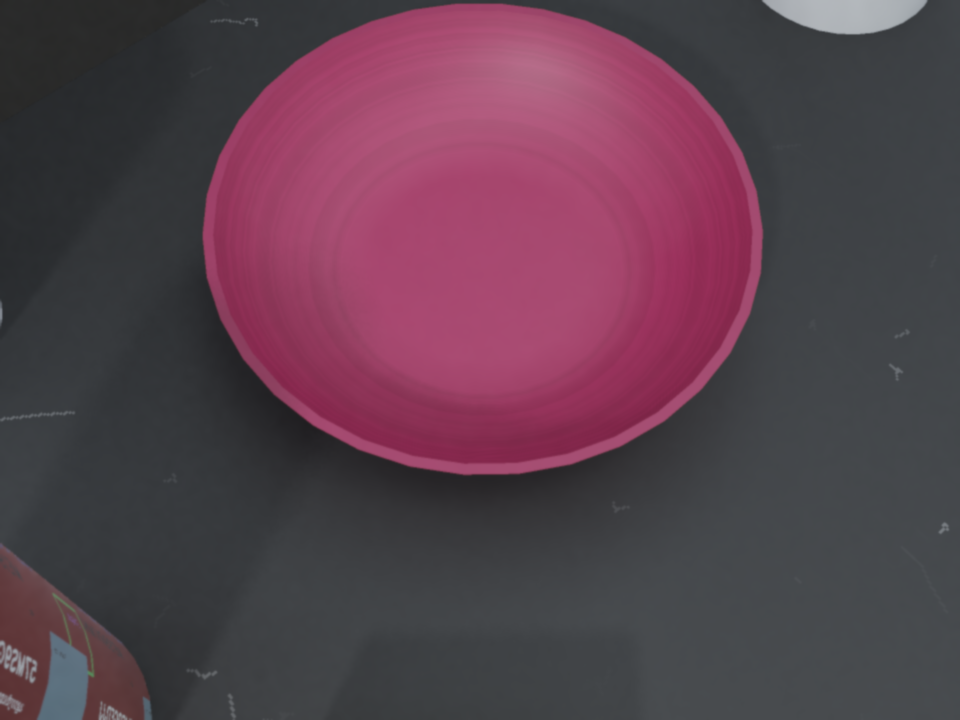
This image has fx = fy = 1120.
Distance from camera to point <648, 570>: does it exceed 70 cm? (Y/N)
N
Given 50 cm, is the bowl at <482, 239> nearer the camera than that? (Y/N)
Y
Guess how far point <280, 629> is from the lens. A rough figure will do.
31 cm
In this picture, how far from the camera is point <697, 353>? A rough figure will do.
32 cm
